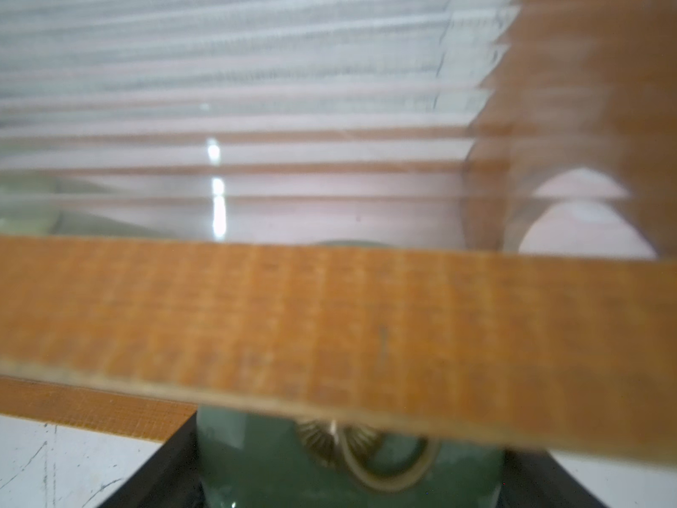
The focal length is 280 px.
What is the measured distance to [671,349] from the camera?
0.032 m

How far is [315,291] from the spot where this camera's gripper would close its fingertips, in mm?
72

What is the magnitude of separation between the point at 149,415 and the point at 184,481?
0.120 meters

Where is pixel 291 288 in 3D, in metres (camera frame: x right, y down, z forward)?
(-0.007, 0.005, 0.040)

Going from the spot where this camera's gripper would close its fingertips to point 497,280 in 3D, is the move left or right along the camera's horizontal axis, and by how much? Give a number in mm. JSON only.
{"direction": "right", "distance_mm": 19}

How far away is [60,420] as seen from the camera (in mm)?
174

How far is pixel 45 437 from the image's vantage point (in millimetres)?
197

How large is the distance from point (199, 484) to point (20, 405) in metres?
0.195

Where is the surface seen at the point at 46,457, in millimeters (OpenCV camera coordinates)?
(-193, 125, 193)

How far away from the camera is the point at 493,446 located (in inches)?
2.64

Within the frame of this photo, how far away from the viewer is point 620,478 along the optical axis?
143mm

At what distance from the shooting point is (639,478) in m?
0.142

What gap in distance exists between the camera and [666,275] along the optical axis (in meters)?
0.034

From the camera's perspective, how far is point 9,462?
7.71 inches

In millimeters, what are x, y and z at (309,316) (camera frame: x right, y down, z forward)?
(-4, 8, 39)

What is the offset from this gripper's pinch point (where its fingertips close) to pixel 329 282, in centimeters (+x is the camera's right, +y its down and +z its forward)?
(-0.3, -4.5, -5.6)

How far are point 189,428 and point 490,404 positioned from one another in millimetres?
82

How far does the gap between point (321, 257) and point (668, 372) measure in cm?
4.2

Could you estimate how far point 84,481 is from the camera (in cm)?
18.4

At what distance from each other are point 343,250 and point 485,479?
64 mm
